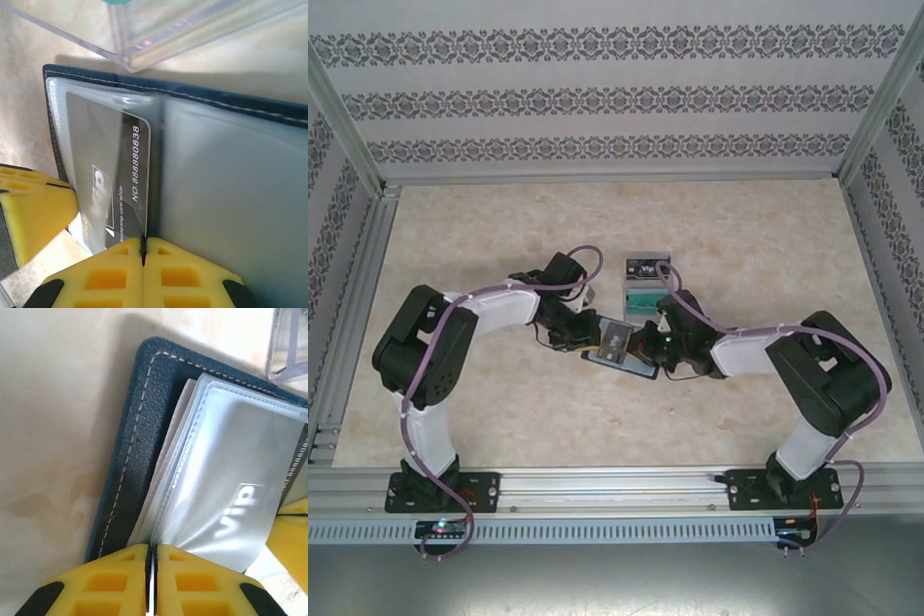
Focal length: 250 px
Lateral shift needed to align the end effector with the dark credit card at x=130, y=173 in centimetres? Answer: My estimate is 0.5 centimetres left.
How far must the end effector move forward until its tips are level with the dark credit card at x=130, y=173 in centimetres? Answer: Looks like 1.0 centimetres.
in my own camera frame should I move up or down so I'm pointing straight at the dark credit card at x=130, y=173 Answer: I'd say up.
